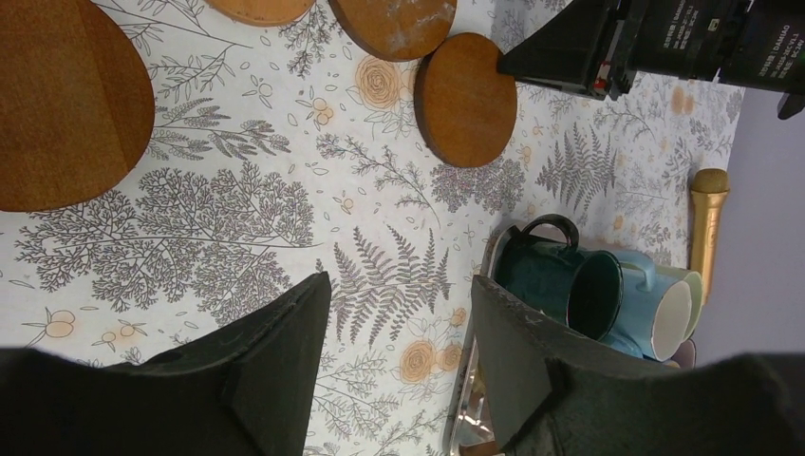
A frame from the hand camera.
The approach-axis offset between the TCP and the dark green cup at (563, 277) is 110 mm.
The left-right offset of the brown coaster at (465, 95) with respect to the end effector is 52 mm to the right.
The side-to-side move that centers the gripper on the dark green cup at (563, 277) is 136 mm to the right.
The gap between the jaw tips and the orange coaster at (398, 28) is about 216 mm.
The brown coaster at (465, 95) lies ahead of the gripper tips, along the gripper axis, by 219 mm.
